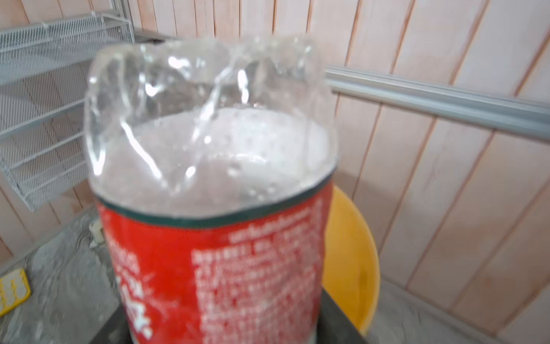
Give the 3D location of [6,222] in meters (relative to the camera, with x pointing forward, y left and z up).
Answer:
(0.532, 0.653, -0.121)

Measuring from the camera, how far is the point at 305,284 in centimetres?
6.6

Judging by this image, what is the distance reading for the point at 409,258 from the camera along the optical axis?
58.4 centimetres

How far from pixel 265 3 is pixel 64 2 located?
18.03 inches

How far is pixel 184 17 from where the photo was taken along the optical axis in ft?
1.766

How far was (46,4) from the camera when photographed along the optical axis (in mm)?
449

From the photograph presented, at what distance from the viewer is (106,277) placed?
525 millimetres

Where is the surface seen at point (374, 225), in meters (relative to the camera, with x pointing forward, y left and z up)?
(0.586, -0.194, -0.099)

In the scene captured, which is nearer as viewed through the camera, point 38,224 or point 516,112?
point 516,112

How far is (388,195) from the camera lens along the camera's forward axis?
540mm

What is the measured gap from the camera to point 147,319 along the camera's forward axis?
56 mm

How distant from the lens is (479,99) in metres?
0.370

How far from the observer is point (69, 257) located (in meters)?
0.545

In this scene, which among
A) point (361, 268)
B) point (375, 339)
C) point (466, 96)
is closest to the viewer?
point (361, 268)

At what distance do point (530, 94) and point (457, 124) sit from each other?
0.246ft

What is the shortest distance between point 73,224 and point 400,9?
2.670 ft

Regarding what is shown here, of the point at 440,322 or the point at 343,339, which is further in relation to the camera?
the point at 440,322

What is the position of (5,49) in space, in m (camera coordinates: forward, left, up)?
(0.381, 0.501, 0.212)

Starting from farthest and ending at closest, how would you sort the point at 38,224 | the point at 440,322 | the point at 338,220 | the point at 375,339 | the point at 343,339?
the point at 38,224 → the point at 440,322 → the point at 375,339 → the point at 338,220 → the point at 343,339

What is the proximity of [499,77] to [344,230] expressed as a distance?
0.271m

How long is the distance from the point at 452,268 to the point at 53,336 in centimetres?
73.7

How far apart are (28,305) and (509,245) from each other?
0.861 meters

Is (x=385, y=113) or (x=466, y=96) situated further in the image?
(x=385, y=113)
